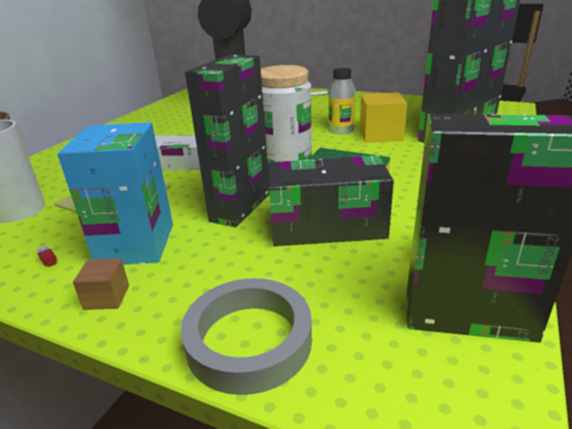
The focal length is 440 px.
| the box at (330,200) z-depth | 44.7 centimetres |
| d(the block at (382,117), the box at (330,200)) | 30.7 centimetres |
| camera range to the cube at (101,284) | 38.4 centimetres |
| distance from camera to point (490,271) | 31.7 centimetres |
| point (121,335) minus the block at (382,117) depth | -32.7 centimetres |
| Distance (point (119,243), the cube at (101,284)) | 6.7 centimetres |
